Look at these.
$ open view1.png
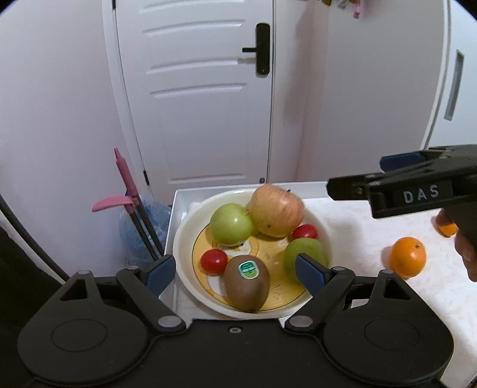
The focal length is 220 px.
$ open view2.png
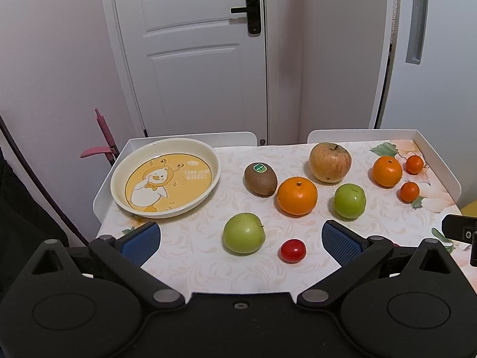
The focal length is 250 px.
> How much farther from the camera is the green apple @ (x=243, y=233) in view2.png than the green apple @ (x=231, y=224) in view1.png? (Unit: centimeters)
4.1 centimetres
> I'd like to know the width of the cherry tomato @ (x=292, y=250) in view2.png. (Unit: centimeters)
About 3.6 centimetres
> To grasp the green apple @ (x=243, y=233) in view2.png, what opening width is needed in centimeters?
About 5.5 centimetres
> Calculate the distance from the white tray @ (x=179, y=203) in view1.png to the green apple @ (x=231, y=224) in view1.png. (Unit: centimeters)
About 10.1 centimetres
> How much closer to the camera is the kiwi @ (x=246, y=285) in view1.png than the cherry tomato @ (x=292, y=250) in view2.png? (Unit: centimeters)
9.1 centimetres
